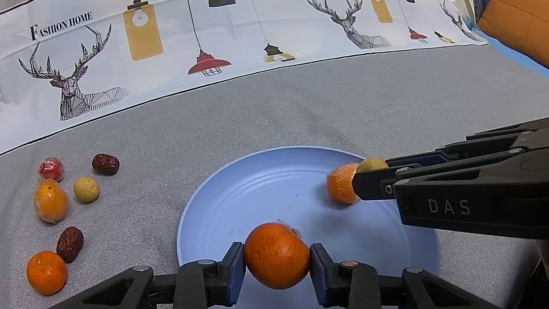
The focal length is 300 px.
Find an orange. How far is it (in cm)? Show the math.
Location: (276, 256)
Edge pixels: (256, 226), (296, 284)
Size in pixels = sqrt((296 - 256)**2 + (284 - 226)**2) = 70 px
Actual size ~ 3.4 cm
Distance = focal length * actual size / size in pixels = 300 * 3.4 / 70 = 14.6 cm
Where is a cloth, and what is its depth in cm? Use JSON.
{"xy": [328, 118], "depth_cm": 38.1}
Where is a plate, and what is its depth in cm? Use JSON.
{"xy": [247, 185], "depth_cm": 26.9}
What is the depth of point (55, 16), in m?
0.365
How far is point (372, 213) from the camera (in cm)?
25.3
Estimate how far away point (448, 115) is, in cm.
40.7
